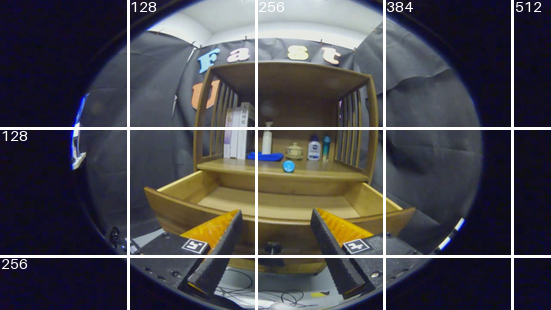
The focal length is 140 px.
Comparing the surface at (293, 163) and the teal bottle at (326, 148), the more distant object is the teal bottle at (326, 148).
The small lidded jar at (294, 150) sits 61.9cm from the camera.
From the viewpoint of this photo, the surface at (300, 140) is 68.5cm away.
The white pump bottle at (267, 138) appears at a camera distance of 65.2cm.
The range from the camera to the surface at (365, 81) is 33.8cm.
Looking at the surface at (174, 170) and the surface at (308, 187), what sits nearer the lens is the surface at (308, 187).
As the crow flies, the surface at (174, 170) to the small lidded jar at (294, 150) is 105.9cm.
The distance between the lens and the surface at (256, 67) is 35.6cm.
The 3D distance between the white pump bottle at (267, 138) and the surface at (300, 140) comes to 16.6cm.
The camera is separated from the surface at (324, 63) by 94.0cm.
